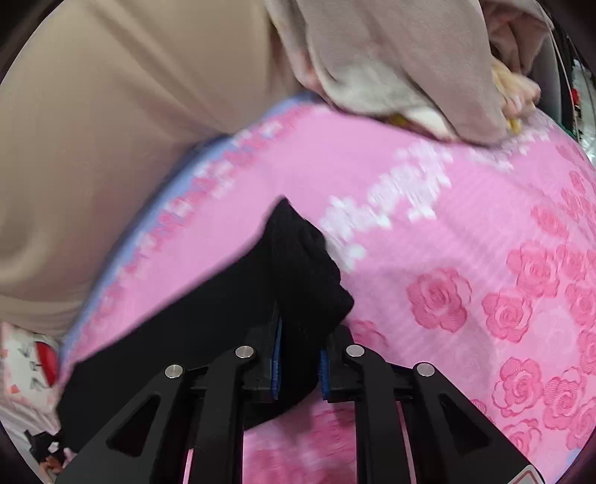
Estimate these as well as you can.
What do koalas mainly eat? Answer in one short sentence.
Koalas mainly eat eucalyptus leaves.

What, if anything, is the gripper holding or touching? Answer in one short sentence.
The gripper is pinching a piece of black fabric between its fingers.

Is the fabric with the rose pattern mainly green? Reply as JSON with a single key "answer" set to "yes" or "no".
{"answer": "no"}

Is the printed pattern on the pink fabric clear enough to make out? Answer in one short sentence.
Yes, the rose pattern is clear enough to make out, though the image is a little soft.

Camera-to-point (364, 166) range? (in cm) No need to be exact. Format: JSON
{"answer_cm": 18}

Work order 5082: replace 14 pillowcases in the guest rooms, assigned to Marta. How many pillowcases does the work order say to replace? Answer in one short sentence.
The work order says to replace 14 pillowcases.

